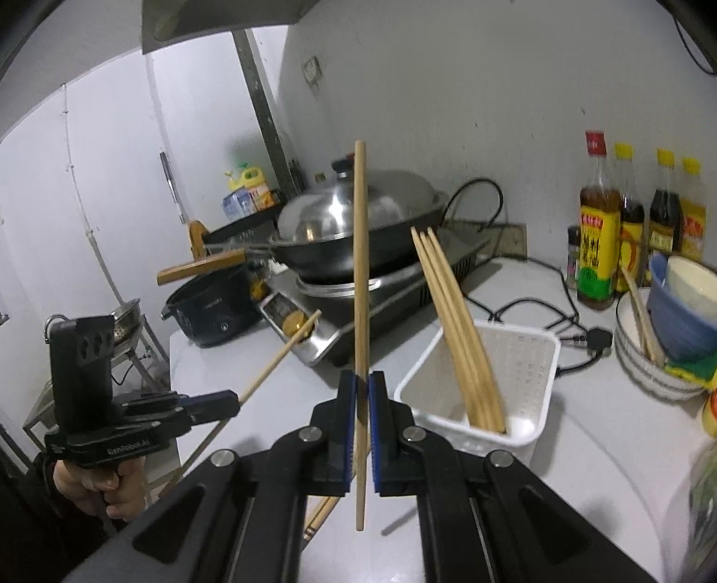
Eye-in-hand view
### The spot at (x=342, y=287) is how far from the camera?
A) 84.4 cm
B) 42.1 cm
B

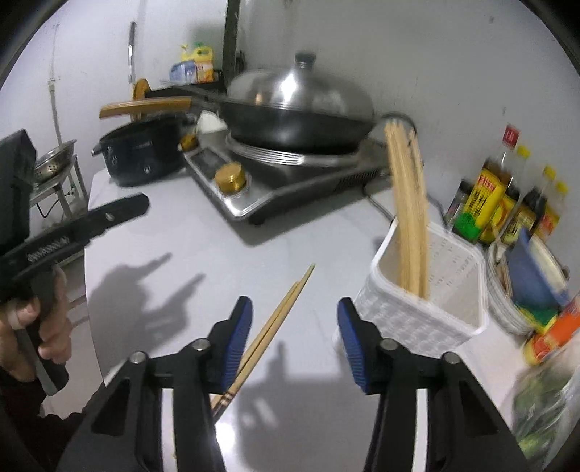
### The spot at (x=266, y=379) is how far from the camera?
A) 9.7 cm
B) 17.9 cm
B

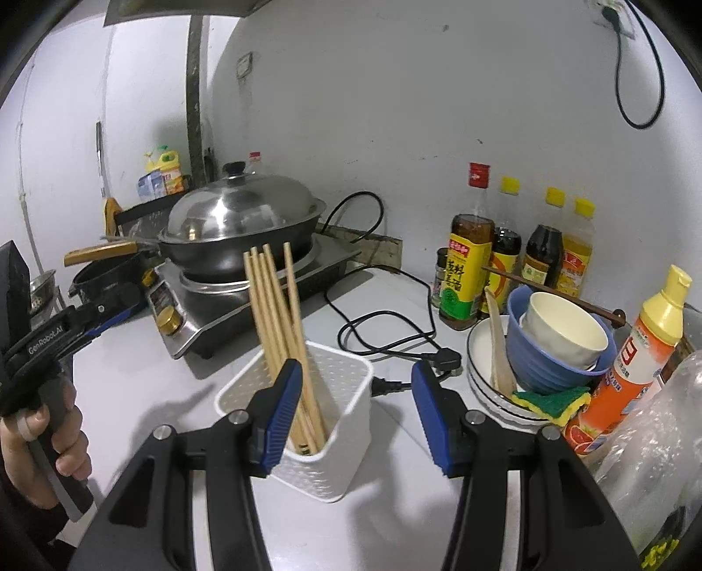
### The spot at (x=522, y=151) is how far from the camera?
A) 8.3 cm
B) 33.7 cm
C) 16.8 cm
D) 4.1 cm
B

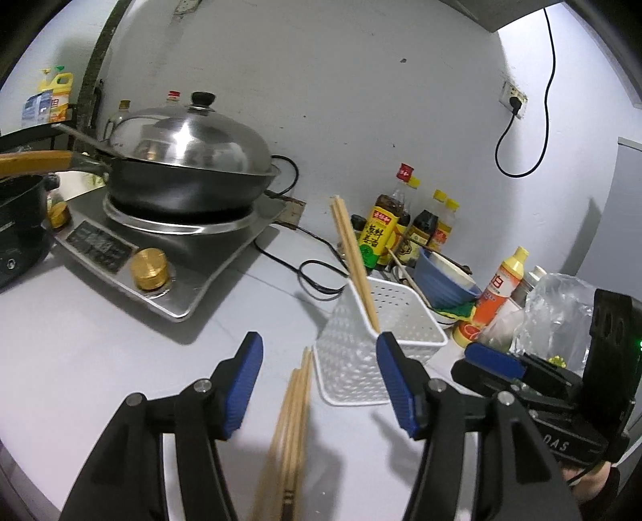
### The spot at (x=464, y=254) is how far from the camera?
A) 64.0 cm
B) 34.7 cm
A

